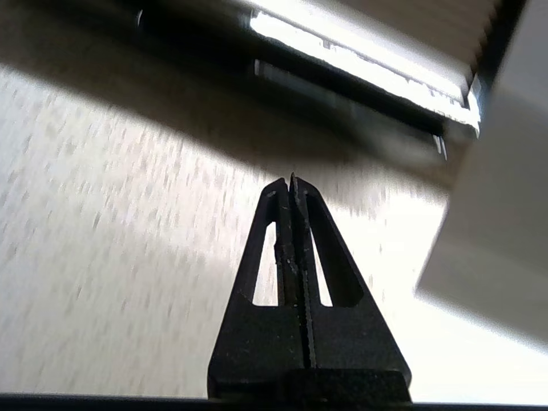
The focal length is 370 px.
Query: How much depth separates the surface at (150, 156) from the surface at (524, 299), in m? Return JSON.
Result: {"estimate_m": 0.172}
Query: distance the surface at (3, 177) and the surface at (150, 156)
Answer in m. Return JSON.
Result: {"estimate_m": 0.074}
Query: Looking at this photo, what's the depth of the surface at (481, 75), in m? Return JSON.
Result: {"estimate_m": 0.149}
